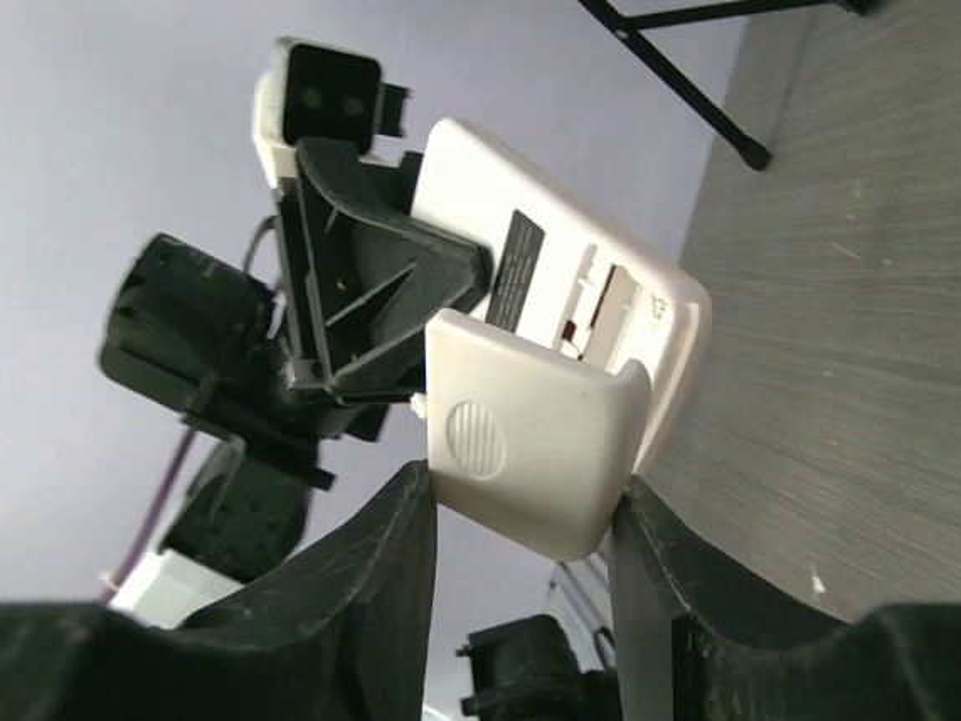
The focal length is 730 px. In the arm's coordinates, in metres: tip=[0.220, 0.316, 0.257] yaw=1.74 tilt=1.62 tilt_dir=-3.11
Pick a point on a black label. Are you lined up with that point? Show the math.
Black label: pixel (524, 234)
Spot straight below the gripper: right of the image
Error right in the image: about 0.015 m (measured parallel to the ground, though from here the point appears left of the landing spot)
Error up in the image: about 0.074 m
Image right, in the arm's axes = (cos(yaw), sin(yaw)) = (cos(1.74), sin(1.74)) = (-0.168, 0.986)
Image up, in the arm's axes = (-sin(yaw), cos(yaw)) = (-0.986, -0.168)
Move = error right * image right + error up * image up = 0.015 * (-0.168, 0.986) + 0.074 * (-0.986, -0.168) = (-0.075, 0.002) m
New position = tip + move = (0.220, 0.316) + (-0.075, 0.002) = (0.145, 0.318) m
Length of the move = sqrt((-0.075)^2 + 0.002^2) = 0.075 m
Lined up (within 0.02 m)? 0.075 >= 0.02, so no
